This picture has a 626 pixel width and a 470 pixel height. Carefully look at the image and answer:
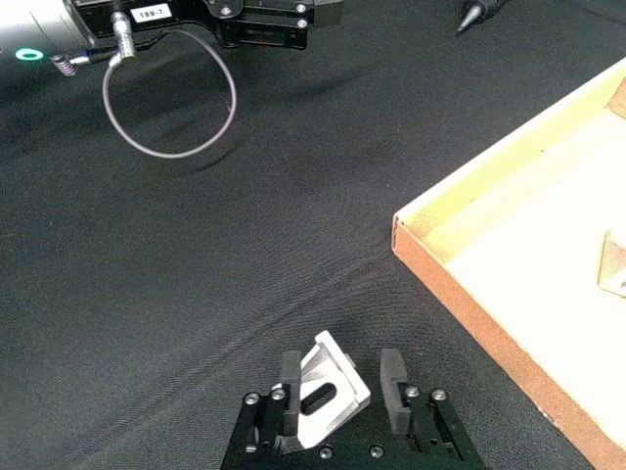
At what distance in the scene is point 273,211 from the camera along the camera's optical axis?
10.47 inches

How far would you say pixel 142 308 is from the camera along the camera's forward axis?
0.241 m

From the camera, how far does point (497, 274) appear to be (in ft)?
0.737

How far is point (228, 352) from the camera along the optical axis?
221 mm

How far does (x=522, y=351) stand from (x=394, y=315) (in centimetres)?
6.9

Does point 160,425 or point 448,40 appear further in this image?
point 448,40

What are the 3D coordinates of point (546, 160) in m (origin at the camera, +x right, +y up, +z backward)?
(0.160, 0.052, -0.261)

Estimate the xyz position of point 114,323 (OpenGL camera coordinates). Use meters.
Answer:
(-0.123, -0.055, -0.238)

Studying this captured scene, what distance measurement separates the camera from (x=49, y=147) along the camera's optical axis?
319 mm

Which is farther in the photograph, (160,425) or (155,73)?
(155,73)

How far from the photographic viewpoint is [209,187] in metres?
0.282

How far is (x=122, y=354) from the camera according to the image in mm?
228

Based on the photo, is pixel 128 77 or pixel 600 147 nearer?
pixel 600 147

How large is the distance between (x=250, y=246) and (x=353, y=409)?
0.403 feet

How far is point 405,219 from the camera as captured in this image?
20.8 cm

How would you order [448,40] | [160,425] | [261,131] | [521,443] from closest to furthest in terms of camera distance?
[521,443], [160,425], [261,131], [448,40]

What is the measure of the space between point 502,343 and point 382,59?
25.5 cm

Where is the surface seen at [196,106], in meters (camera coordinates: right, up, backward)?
(-0.098, 0.110, -0.325)

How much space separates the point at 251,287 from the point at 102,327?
0.316 ft

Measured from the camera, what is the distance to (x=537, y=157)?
262 millimetres

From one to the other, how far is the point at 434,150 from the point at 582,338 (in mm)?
149

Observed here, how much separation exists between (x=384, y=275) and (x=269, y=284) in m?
0.071

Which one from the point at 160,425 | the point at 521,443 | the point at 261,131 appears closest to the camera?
the point at 521,443
